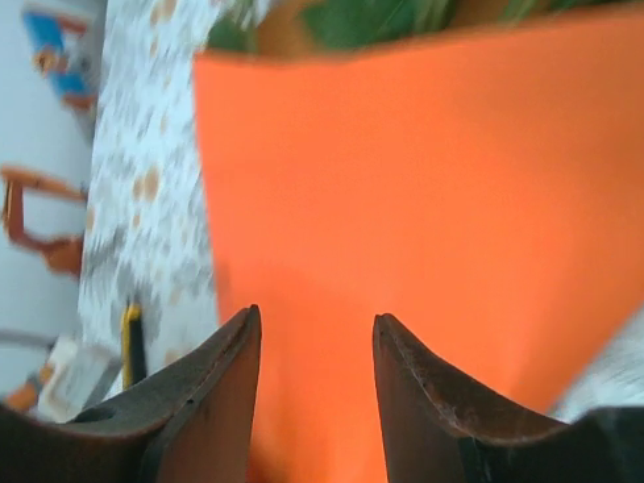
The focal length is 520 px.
From where the picture was taken, the paper at (464, 166) is about 247 mm away.
Straight-line distance, the point at (366, 370) to the paper at (464, 166): 127 mm.
The distance between the lens and the point at (366, 370) is 296 mm.
Of the point at (635, 341) and the point at (402, 442), the one farther from the camera is the point at (635, 341).
The point at (61, 186) is at a depth of 797 mm.
Relative to the camera, the point at (195, 307) sits at a depth of 488 mm.
In the real scene, the point at (635, 341) and the point at (109, 328) are separated by 603 mm, point to point.
Of the pair the point at (137, 390) and the point at (109, 328), the one farther out is the point at (109, 328).
